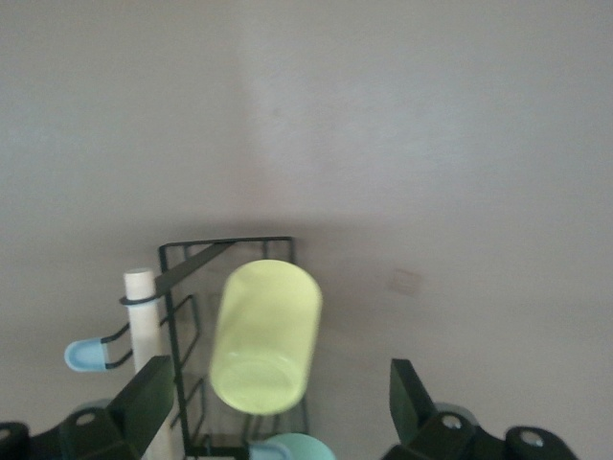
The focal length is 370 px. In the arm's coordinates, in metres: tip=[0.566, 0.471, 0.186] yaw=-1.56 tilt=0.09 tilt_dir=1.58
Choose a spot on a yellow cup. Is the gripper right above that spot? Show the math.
Yellow cup: pixel (271, 301)
Where the gripper would land: (304, 300)
Error right in the picture ≈ -0.021 m
Error up in the picture ≈ 0.002 m
Picture right, in the arm's axes = (cos(yaw), sin(yaw)) = (cos(-1.56), sin(-1.56)) = (0.011, -1.000)
Picture up, in the arm's axes = (-sin(yaw), cos(yaw)) = (1.000, 0.011)
Move = error right × picture right + error up × picture up = -0.021 × (0.011, -1.000) + 0.002 × (1.000, 0.011) = (0.002, 0.021) m
Goal = tip + move = (0.566, 0.471) + (0.002, 0.021) = (0.568, 0.492) m
Distance to move = √(0.002² + 0.021²) = 0.021 m
Lined up (within 0.02 m)? 0.021 ≥ 0.02, so no
